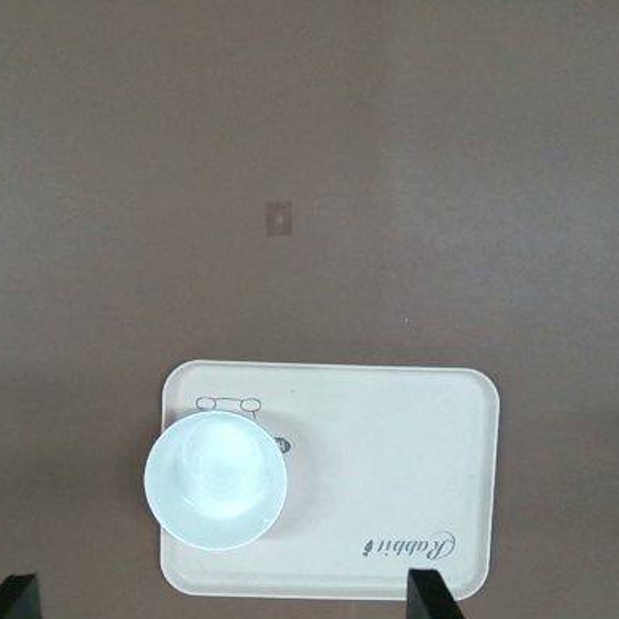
Which side of the fingers is the cup on, and how far over?
=> Looks like 3.4 centimetres left.
Along the tool's pointing axis, how far past the tip is the cup?
=> 38.4 centimetres more.
